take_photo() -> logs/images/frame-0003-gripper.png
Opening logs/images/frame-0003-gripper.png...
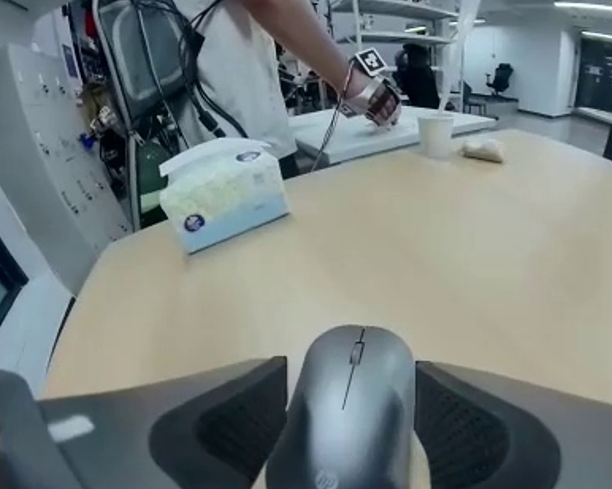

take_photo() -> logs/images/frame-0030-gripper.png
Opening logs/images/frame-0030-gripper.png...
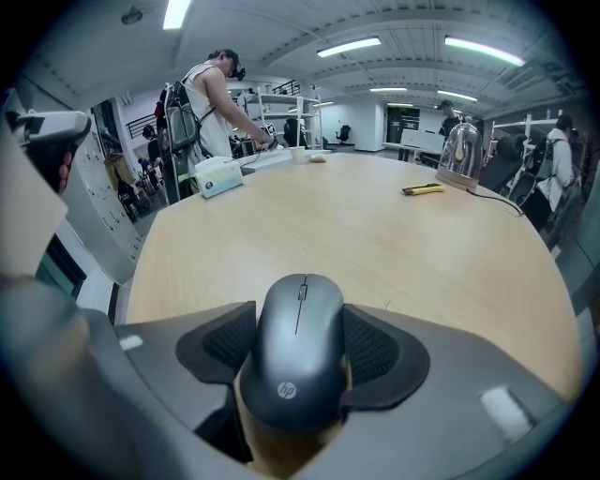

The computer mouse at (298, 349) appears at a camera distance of 0.070 metres.
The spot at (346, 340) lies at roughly 0.078 metres from the camera.
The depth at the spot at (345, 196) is 0.272 metres.
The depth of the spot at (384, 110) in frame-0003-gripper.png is 0.471 metres.
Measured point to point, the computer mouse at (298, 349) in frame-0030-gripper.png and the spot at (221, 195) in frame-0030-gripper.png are 0.423 metres apart.
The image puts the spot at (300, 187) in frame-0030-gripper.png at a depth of 0.342 metres.
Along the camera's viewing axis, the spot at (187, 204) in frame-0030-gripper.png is 0.366 metres out.
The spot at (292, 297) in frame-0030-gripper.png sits 0.093 metres from the camera.
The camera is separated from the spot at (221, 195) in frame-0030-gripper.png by 0.376 metres.
